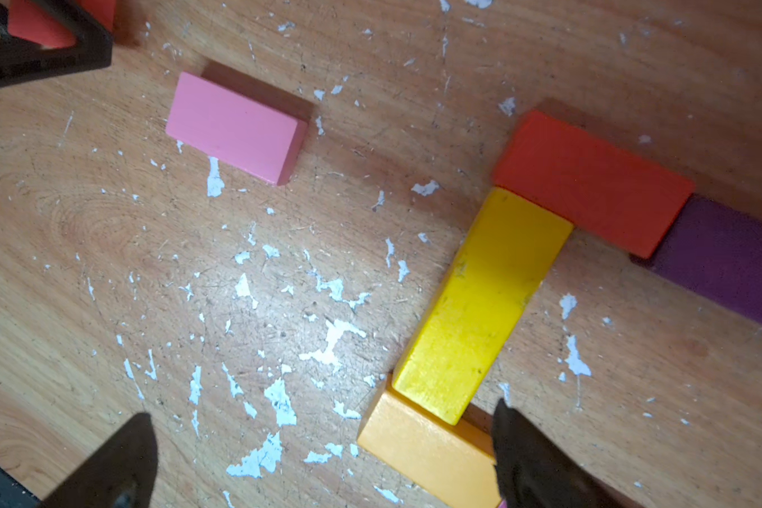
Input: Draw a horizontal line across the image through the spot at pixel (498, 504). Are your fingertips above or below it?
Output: Above.
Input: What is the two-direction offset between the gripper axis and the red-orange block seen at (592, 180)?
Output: Right: 3.8 inches and up: 1.5 inches.
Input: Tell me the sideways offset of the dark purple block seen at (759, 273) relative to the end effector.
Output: Right: 5.7 inches.
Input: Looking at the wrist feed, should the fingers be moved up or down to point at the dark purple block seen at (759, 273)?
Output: Up.
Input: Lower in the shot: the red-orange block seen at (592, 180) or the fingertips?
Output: The fingertips.
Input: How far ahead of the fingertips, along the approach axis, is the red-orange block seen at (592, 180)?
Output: 2.6 inches.
